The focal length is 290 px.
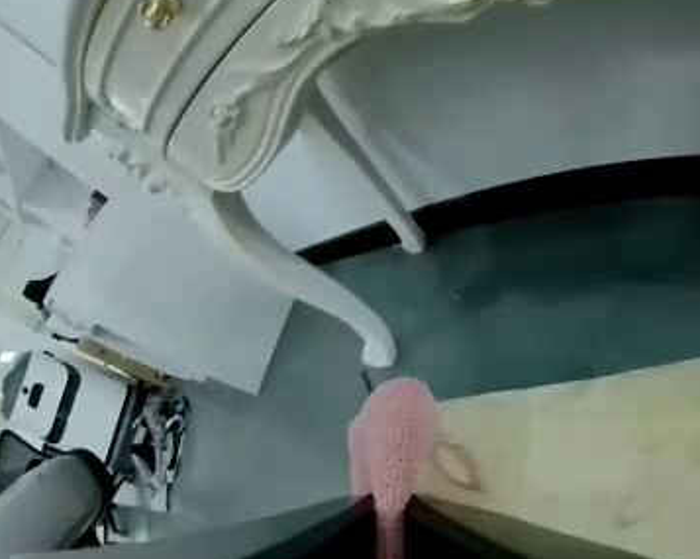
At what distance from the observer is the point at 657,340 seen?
34.6 cm

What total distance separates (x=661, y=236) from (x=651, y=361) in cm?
29.2

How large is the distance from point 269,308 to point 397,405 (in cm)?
110.4

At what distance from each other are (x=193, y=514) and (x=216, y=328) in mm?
798

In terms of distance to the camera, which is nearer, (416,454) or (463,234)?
(416,454)

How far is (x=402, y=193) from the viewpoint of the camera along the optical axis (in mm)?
836

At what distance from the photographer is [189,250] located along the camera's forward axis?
98.1cm

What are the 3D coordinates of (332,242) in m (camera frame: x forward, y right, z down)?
(1.109, -0.065, -0.136)

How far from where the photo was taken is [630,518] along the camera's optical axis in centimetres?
4.8

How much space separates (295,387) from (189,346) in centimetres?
37.5

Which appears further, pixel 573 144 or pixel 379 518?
pixel 573 144

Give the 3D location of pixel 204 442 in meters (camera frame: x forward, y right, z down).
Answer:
(1.127, -0.666, 0.676)

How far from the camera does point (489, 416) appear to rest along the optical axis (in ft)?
0.355

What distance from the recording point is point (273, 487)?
731mm

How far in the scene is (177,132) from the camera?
287 mm

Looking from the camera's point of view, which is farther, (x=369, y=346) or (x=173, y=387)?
(x=173, y=387)

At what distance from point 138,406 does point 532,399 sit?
247.7 cm

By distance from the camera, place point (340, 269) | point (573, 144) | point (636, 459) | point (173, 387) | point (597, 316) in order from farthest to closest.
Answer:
point (173, 387), point (340, 269), point (573, 144), point (597, 316), point (636, 459)

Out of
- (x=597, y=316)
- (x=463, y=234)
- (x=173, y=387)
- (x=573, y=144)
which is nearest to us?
(x=597, y=316)

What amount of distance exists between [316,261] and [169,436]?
118.6 centimetres

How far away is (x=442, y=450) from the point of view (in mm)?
111

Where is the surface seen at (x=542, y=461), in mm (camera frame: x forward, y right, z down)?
(81, 71, 65)

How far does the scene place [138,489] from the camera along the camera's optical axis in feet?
4.556
